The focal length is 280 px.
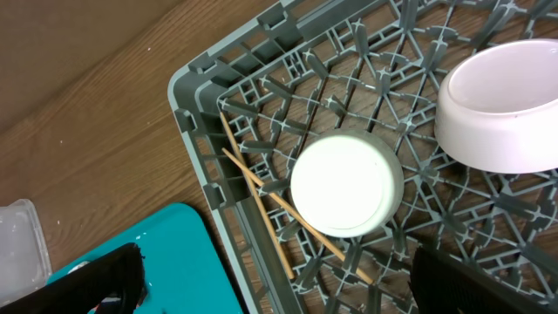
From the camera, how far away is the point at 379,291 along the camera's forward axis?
12.84 inches

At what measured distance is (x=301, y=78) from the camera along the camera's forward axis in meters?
0.366

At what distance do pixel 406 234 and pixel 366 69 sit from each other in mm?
201

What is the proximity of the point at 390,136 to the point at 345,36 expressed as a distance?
0.438ft

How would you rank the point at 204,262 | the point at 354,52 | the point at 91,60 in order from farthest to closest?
the point at 91,60 → the point at 204,262 → the point at 354,52

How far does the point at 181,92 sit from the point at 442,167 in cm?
31.2

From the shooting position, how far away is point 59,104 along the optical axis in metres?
0.561

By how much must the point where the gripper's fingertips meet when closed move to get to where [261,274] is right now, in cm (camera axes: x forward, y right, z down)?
(23.2, -1.7, 10.3)

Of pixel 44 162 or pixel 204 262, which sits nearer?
pixel 204 262

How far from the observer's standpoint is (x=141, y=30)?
480mm

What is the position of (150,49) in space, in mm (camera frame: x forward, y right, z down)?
(477, -214, -181)

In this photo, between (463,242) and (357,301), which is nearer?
(463,242)

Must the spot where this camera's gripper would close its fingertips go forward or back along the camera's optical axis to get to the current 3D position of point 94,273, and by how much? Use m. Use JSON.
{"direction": "back", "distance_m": 0.023}

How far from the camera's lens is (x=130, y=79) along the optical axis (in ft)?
1.618

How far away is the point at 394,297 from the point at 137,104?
1.588 ft

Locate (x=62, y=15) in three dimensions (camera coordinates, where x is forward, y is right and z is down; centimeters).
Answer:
(39.9, -30.5, -20.0)

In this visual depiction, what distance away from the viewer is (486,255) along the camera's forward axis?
29.5 centimetres

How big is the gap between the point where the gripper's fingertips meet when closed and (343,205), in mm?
179

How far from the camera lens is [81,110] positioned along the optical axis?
53.8 cm

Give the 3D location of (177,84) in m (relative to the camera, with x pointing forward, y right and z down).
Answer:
(0.332, -0.117, -0.084)

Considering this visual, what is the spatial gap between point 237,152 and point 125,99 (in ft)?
0.852

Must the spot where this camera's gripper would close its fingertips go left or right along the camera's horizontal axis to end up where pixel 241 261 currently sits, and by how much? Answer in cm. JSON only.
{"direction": "left", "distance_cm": 3.8}

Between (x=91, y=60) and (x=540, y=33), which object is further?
(x=91, y=60)

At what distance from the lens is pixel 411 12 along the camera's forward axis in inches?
11.62

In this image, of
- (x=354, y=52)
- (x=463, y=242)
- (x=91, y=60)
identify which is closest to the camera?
(x=463, y=242)

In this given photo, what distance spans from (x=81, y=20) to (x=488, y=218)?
0.592 meters

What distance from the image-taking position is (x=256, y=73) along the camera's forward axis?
0.380 m
